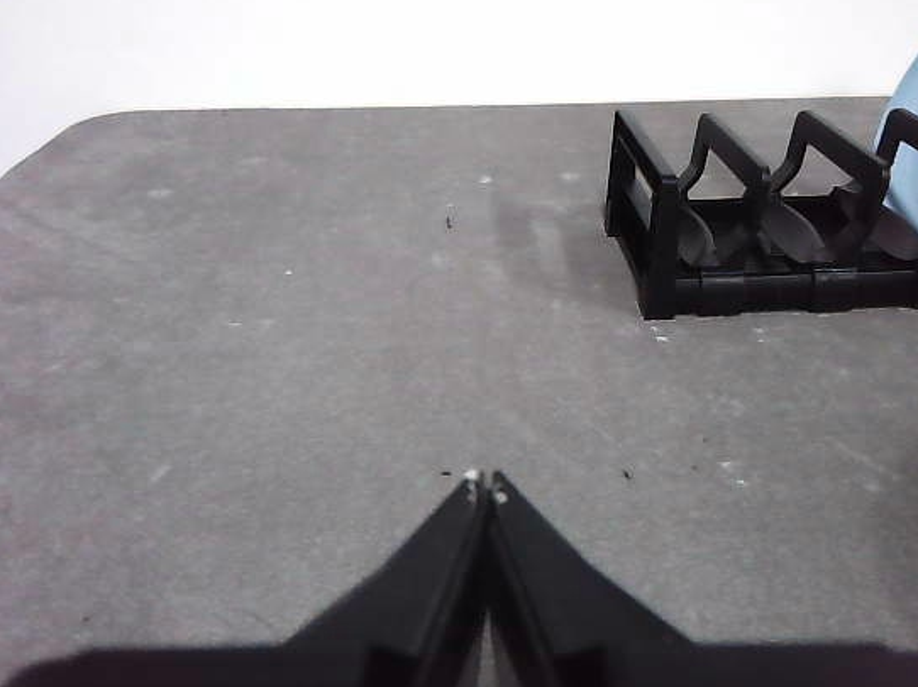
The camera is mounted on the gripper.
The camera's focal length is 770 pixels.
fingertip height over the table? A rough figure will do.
The tips are 5 inches up.
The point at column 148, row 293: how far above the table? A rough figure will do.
Its height is 0 inches.
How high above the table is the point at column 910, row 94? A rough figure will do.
Its height is 3 inches.
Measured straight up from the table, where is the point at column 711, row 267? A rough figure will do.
It's 1 inch up.
